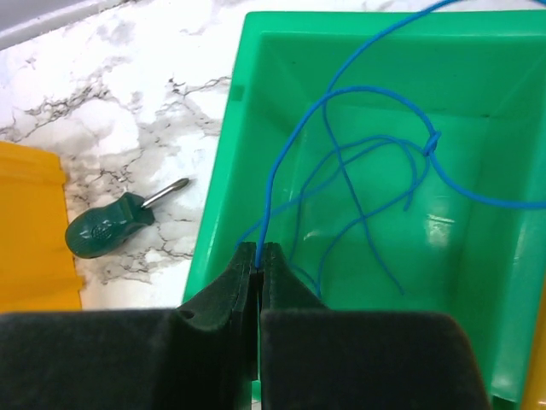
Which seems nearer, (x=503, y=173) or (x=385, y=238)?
(x=503, y=173)

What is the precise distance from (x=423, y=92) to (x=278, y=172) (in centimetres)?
8.3

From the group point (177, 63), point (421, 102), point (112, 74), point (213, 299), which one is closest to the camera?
point (213, 299)

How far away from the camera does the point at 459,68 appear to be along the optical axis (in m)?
0.13

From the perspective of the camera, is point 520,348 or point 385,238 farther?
point 385,238

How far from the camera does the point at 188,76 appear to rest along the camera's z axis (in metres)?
0.25

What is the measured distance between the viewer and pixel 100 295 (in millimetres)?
259

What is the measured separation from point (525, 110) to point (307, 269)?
13.0cm

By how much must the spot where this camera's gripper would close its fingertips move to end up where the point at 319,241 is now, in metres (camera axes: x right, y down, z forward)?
(0.032, 0.001, 0.050)

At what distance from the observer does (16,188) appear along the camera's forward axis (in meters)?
0.24

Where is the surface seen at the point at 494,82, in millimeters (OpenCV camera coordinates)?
(87, -49, 131)

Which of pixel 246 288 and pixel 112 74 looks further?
pixel 112 74

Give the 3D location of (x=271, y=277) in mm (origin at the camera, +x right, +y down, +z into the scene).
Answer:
(-1, 21, 100)

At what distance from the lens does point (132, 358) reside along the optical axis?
31 mm

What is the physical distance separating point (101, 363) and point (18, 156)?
282mm

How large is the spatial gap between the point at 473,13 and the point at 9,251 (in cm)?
28.4

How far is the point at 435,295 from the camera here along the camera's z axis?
0.575ft

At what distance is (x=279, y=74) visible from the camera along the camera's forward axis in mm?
150

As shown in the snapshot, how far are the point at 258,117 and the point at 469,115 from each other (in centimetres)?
11.1

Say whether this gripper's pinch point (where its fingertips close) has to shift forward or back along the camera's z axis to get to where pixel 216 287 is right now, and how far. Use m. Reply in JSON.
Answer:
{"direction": "back", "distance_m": 0.056}

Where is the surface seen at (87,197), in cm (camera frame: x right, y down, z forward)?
(-15.4, -0.7, 27.3)

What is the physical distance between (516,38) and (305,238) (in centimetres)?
13.4

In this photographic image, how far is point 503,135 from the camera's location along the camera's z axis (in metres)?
0.14

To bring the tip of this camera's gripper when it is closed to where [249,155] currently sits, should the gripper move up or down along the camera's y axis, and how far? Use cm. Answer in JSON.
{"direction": "up", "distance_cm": 4.2}

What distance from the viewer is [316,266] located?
0.20m

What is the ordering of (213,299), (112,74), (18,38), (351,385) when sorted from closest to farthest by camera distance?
(351,385)
(213,299)
(112,74)
(18,38)

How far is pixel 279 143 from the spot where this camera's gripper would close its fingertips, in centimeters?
5.6
